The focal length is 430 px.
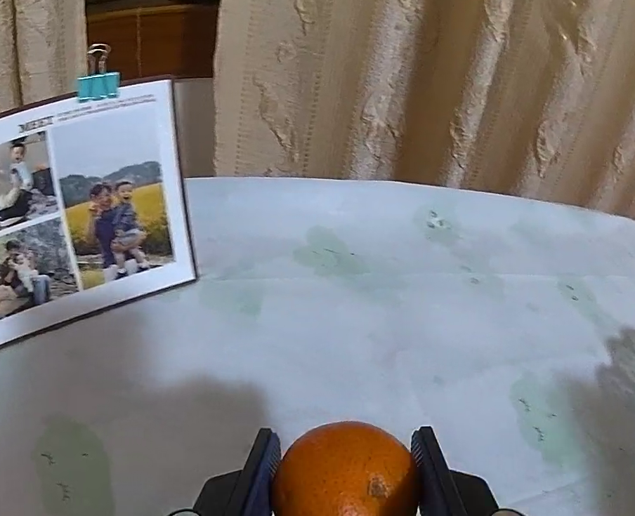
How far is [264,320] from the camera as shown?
27.4cm

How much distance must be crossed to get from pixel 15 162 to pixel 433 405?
0.287 meters

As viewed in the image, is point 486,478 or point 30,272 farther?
point 30,272

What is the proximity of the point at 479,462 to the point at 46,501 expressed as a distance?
0.229 metres

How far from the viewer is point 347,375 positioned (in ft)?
0.798

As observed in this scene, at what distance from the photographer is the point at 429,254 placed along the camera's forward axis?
1.154 ft

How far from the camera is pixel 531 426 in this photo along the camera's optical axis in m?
0.223

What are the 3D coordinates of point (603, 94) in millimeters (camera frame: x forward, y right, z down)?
(636, 516, -331)

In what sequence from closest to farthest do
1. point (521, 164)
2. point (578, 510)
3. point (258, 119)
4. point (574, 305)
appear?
1. point (578, 510)
2. point (574, 305)
3. point (258, 119)
4. point (521, 164)

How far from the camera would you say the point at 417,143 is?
2.096 ft

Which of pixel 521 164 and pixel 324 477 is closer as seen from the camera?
pixel 324 477

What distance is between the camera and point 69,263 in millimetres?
244

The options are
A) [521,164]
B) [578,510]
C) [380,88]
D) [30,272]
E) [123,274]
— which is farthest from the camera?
[521,164]

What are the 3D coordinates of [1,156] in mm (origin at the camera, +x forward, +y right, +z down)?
(202, -187, -68)

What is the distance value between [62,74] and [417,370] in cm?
52.4

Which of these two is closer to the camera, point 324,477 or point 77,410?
point 324,477

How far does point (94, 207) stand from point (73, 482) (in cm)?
16.1

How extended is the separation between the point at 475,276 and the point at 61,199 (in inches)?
12.17

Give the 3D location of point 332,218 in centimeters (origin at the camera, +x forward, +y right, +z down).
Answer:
(37.0, 1.3, -3.4)

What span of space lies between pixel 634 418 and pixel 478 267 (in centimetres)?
17.9

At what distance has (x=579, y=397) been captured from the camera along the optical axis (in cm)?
24.4

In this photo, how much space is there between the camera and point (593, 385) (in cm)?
25.4

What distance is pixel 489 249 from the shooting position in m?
0.371
